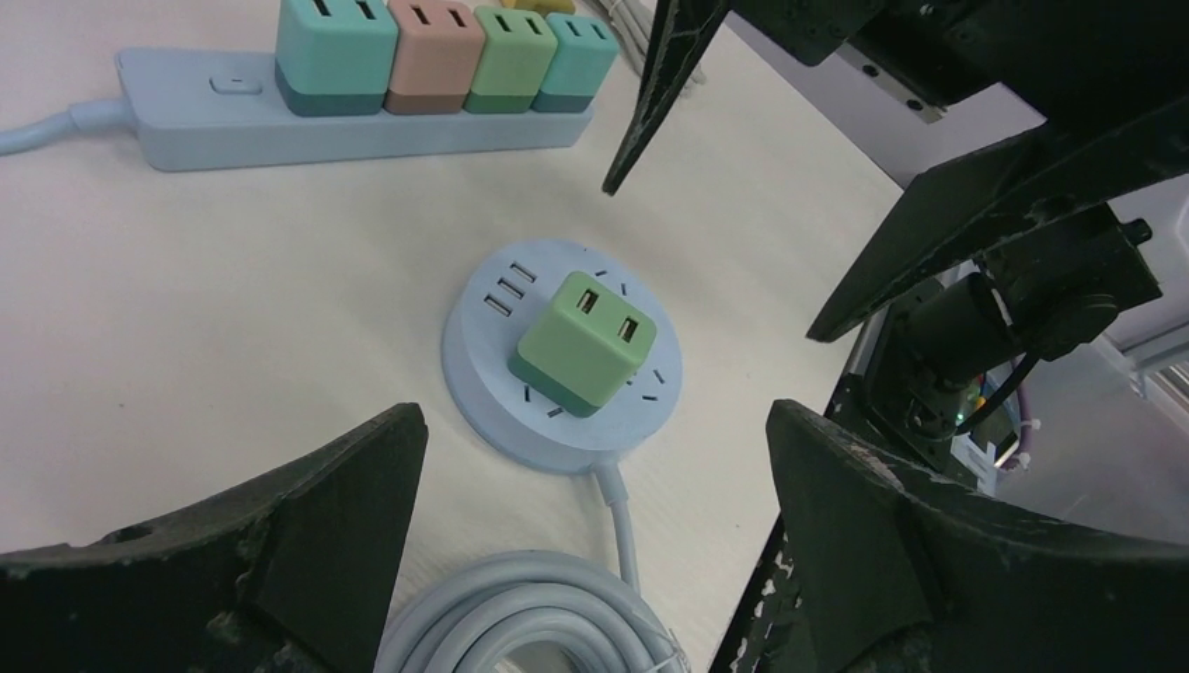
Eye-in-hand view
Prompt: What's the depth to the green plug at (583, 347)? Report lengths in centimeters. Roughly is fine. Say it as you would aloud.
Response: twenty-two centimetres

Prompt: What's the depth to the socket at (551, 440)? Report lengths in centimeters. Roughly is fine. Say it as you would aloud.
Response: twenty-four centimetres

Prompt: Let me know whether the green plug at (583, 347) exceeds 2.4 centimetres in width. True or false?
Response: true

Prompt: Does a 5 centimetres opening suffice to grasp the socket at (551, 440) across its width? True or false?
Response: false

